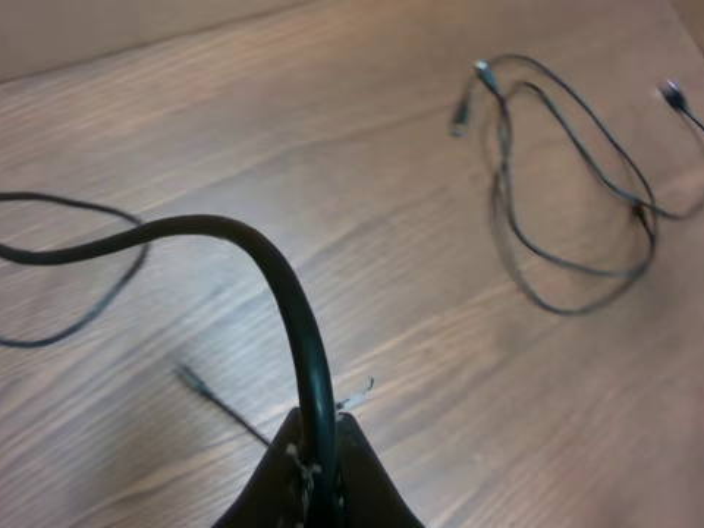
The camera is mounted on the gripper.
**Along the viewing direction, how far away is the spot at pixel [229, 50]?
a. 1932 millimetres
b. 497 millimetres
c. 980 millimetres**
b. 497 millimetres

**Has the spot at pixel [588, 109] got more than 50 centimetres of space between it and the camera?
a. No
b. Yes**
b. Yes

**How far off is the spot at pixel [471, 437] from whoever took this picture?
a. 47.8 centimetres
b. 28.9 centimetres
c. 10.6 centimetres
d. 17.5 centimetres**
a. 47.8 centimetres

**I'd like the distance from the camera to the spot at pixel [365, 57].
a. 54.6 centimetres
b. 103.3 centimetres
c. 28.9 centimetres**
a. 54.6 centimetres

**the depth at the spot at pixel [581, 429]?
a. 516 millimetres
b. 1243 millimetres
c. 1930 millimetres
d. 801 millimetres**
a. 516 millimetres

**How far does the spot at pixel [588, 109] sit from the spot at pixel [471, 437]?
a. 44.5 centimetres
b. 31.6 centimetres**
a. 44.5 centimetres

